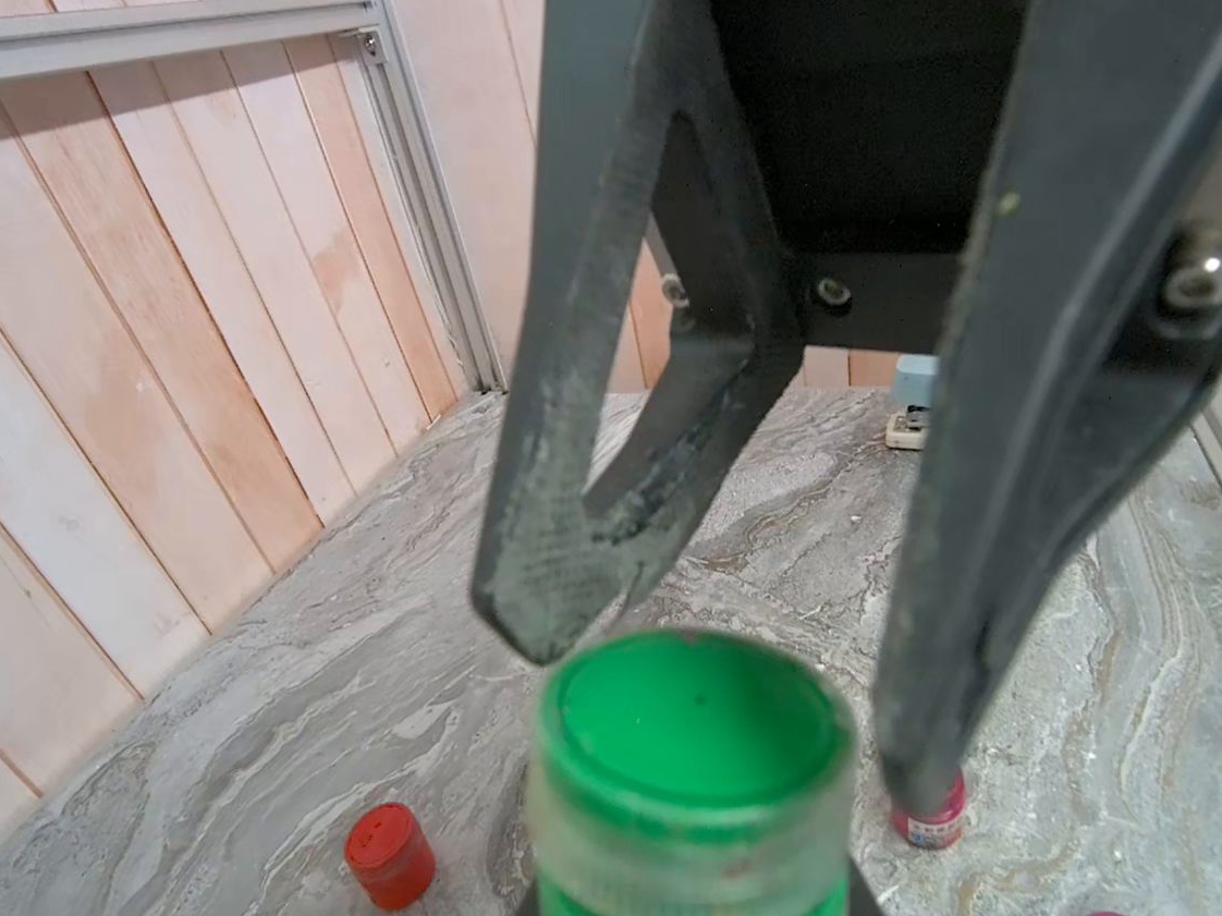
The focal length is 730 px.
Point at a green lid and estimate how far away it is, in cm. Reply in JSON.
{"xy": [693, 778], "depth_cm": 6.3}
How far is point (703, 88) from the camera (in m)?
0.097
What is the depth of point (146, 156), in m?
0.516
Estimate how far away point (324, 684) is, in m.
0.486
